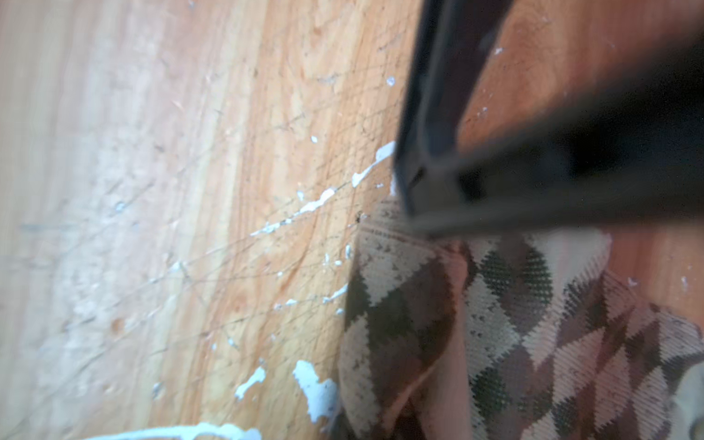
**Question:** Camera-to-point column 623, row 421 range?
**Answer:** I'd say 14.2 cm.

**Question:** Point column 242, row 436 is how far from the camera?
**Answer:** Close to 10.1 cm.

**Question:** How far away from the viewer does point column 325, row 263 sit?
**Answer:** About 10.8 cm.

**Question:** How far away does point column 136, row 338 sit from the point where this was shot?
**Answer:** Its depth is about 9.4 cm.

